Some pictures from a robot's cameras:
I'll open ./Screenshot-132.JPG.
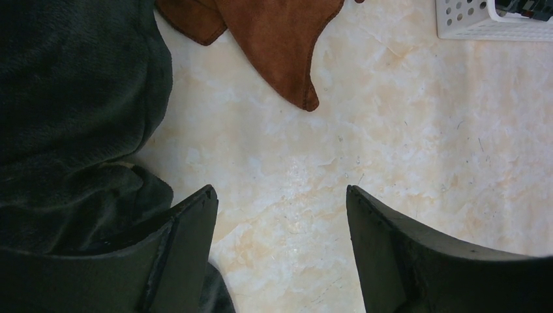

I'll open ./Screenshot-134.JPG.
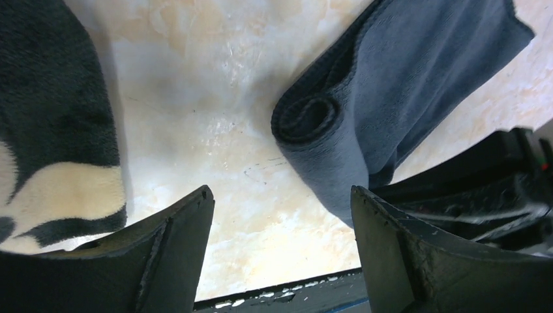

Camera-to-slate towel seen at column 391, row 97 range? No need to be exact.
approx. 22 centimetres
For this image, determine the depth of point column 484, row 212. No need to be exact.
approx. 17 centimetres
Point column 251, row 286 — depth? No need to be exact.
approx. 26 centimetres
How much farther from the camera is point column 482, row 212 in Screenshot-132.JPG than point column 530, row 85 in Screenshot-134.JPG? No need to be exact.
9 centimetres
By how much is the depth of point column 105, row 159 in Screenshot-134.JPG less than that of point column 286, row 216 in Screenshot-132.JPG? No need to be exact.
19 centimetres
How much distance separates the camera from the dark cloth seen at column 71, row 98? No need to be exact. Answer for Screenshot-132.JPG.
approx. 14 centimetres
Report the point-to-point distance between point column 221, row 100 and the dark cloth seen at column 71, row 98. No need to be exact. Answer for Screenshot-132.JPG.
approx. 16 centimetres
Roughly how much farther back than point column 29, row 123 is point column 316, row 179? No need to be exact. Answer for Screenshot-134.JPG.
approx. 10 centimetres
